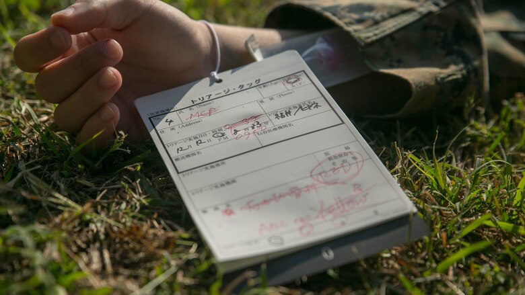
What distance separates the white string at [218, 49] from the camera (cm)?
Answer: 52.6 cm.
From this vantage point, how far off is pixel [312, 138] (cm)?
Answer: 44.3 cm.
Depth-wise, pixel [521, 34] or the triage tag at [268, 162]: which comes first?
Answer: The triage tag at [268, 162].
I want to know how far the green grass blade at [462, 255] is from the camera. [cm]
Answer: 40.1 cm.
